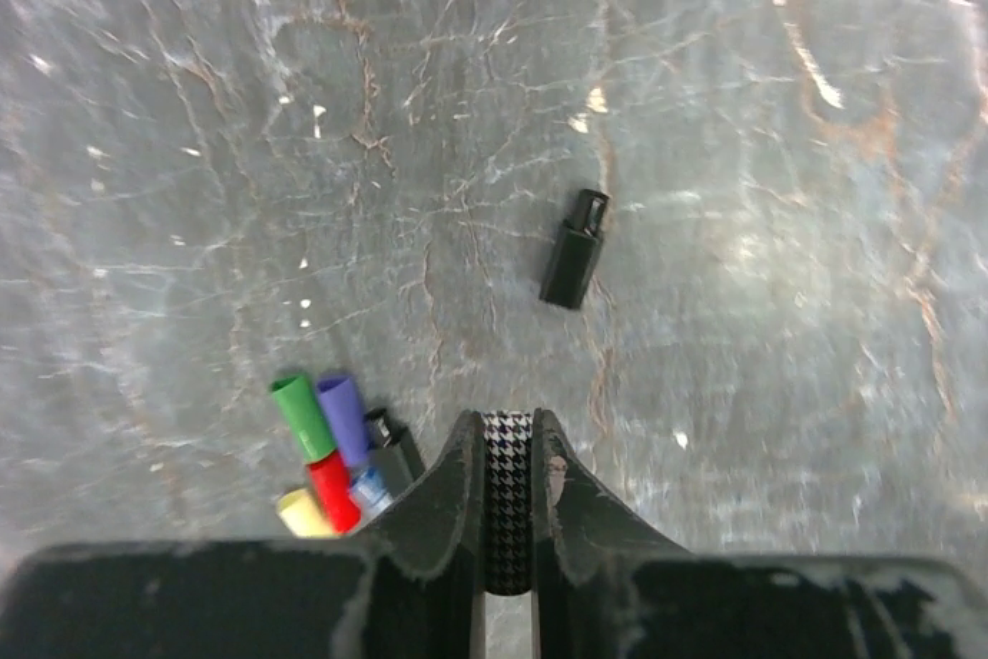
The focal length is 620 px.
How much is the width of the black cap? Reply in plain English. Around 1.3 cm across.
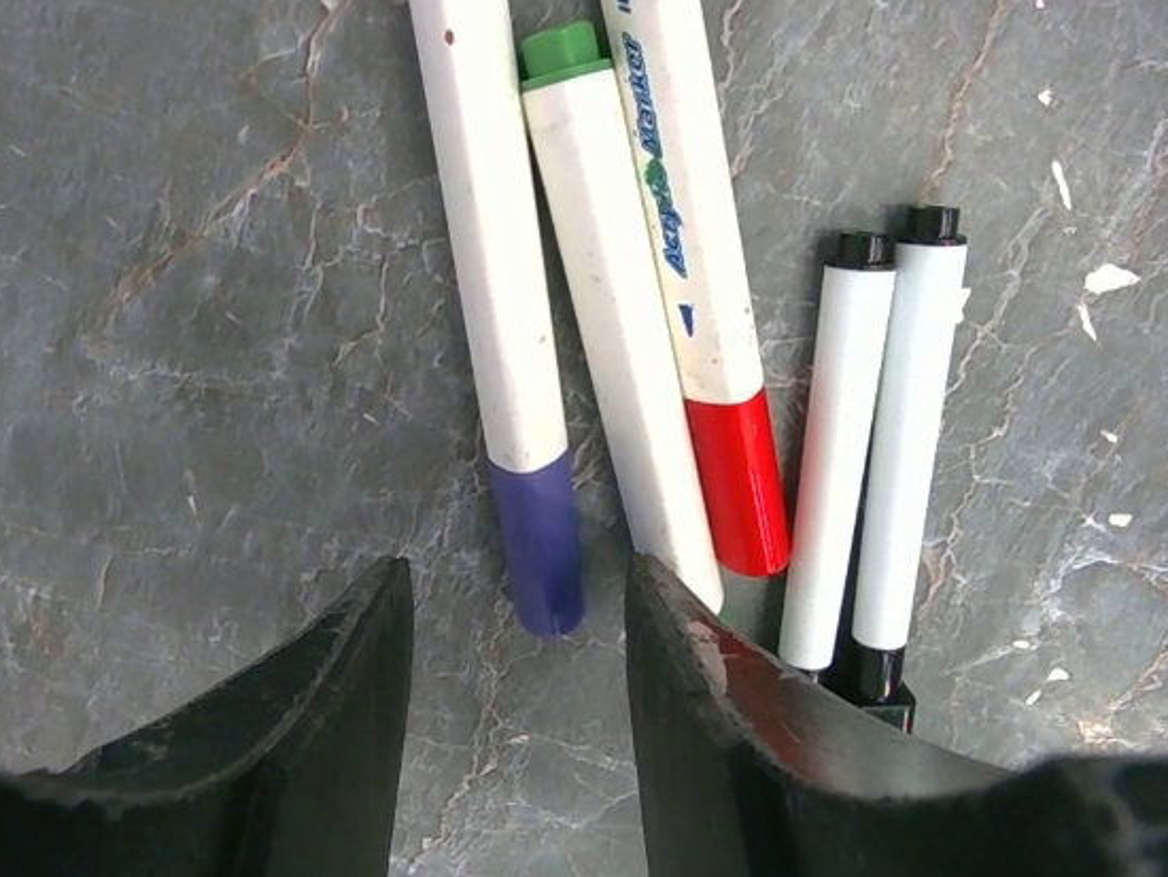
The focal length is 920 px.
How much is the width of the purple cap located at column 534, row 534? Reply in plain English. Around 1.3 cm across.
